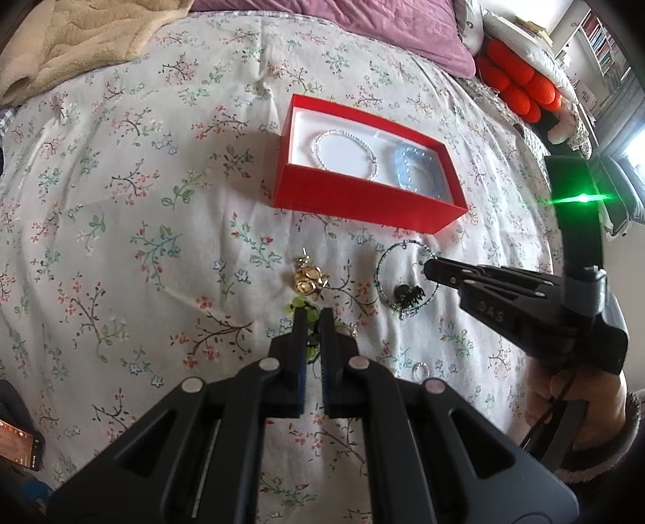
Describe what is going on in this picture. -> Black grippers are held over a bed with a floral sheet, where a red box with bracelets inside sits near a few loose pieces of jewelry.
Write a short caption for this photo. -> Black grippers reach toward jewelry on a floral bedsheet.
Let me know the depth of the red box at (363,201). Round it. -> From the lens, the red box at (363,201) is about 20 cm away.
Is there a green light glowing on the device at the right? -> Yes, a bright green one.
Which has more distance from the camera: the point at (404,128) or the point at (194,274)? -> In terms of distance to the camera, between the point at (194,274) and the point at (404,128) the larger belongs to the point at (404,128).
How far does the gold earring at (308,279) lie from the point of view of this shot? Round it. -> The photo places the gold earring at (308,279) at a depth of 19 cm.
